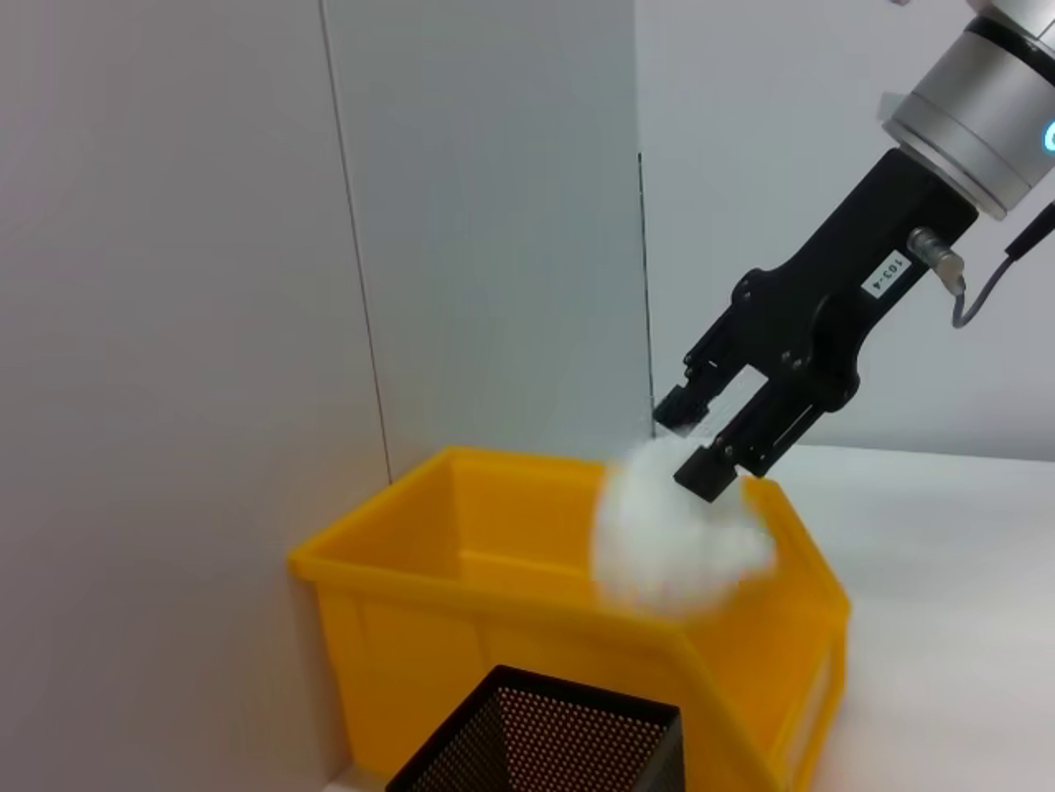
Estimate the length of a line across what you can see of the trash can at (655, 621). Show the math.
Physical span: about 23.9 cm
Edges: (318, 611), (846, 628)
Span in the image = sqrt((846 - 318)^2 + (628 - 611)^2) = 528 px
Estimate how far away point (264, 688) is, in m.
0.437
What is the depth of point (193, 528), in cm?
39.5
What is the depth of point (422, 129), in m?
0.526
